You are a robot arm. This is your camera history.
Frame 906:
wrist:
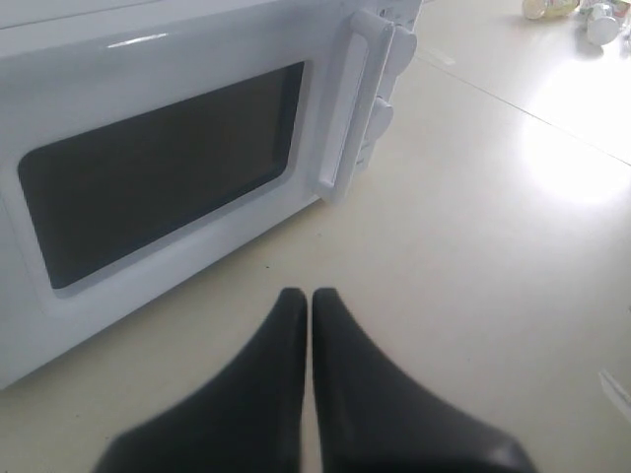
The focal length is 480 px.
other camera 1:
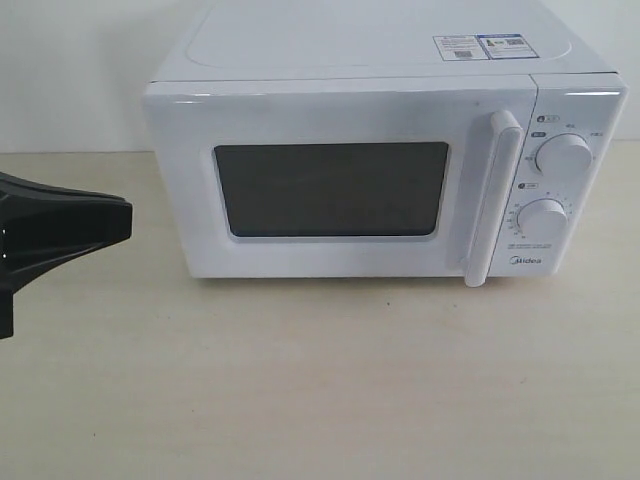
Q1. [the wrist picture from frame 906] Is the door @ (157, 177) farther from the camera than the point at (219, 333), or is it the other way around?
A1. point at (219, 333)

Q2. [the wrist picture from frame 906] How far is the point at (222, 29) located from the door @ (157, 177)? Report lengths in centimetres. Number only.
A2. 11.5

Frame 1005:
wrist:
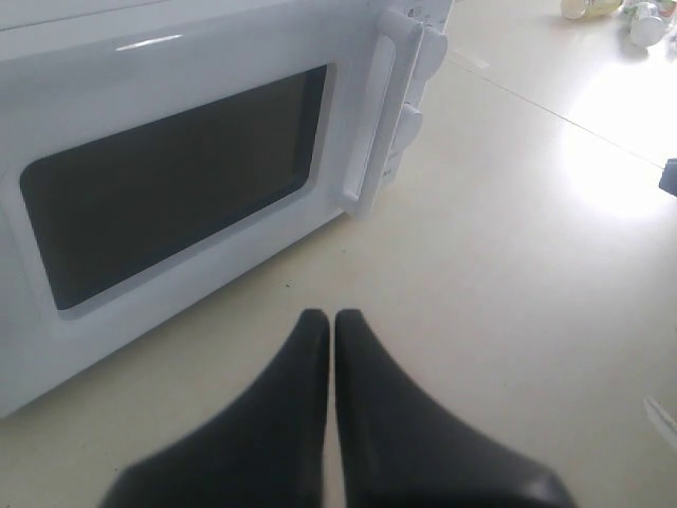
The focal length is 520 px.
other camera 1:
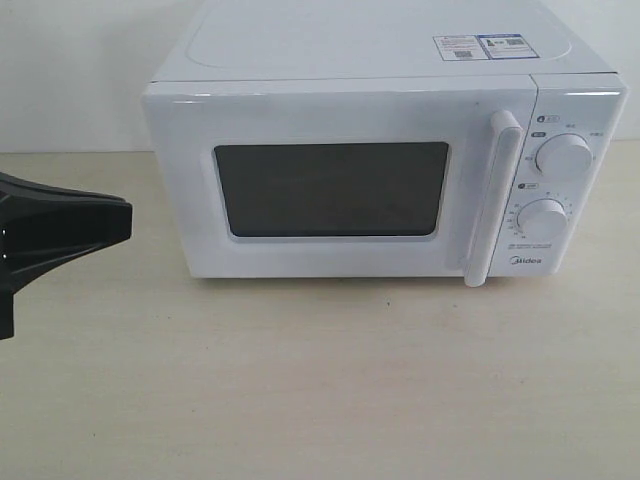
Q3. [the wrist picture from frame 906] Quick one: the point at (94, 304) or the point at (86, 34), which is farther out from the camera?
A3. point at (94, 304)

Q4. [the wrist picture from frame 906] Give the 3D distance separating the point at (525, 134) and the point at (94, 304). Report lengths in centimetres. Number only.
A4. 66.5

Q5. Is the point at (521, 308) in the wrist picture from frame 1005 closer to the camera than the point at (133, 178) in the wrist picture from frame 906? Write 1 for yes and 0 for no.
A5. 0

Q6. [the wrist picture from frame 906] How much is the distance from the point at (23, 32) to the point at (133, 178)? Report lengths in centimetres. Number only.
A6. 11.4

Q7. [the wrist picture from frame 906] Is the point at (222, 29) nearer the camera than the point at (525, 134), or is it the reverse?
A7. point at (222, 29)

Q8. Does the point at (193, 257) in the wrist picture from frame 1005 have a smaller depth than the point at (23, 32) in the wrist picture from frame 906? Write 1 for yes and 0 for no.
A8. 0

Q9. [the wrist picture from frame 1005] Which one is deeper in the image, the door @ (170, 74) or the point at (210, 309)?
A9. point at (210, 309)

